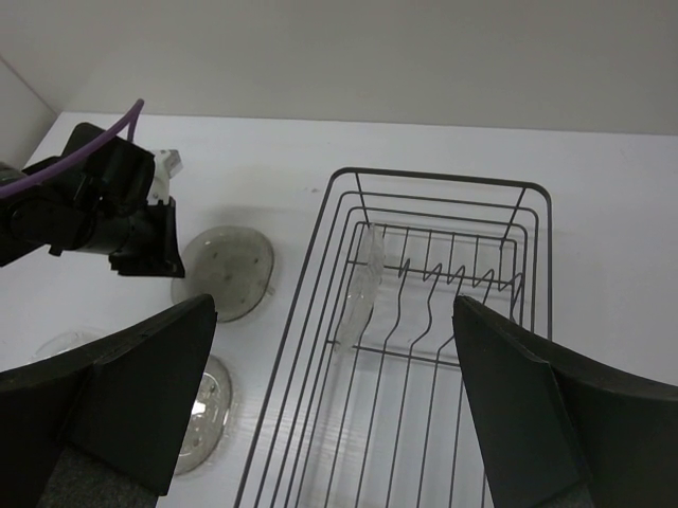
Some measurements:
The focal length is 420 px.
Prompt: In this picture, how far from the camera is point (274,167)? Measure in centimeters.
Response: 67.0

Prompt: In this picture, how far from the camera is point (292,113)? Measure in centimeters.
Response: 70.3

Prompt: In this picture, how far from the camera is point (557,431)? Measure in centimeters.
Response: 7.4

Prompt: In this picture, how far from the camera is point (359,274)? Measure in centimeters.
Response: 53.4

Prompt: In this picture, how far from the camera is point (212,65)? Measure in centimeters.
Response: 64.4

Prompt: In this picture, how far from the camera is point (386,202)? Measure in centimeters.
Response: 60.4

